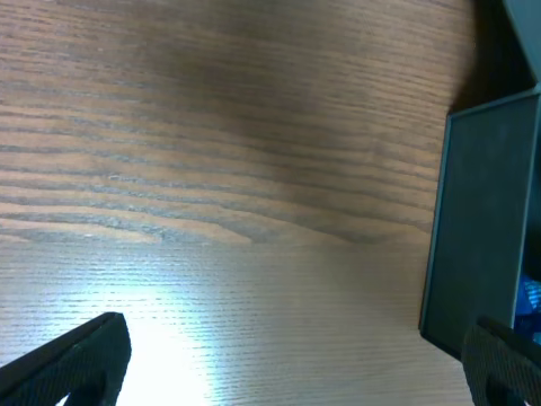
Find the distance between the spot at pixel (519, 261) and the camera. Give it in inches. 8.6 in or so.
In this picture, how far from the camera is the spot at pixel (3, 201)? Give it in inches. The depth is 8.9 in.
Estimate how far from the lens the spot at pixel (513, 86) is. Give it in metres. About 0.302 m.
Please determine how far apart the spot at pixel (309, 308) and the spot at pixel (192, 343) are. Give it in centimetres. I'd say 8.6 cm.
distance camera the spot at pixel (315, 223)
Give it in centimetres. That's 26.8 cm.
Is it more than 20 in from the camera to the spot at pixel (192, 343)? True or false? False
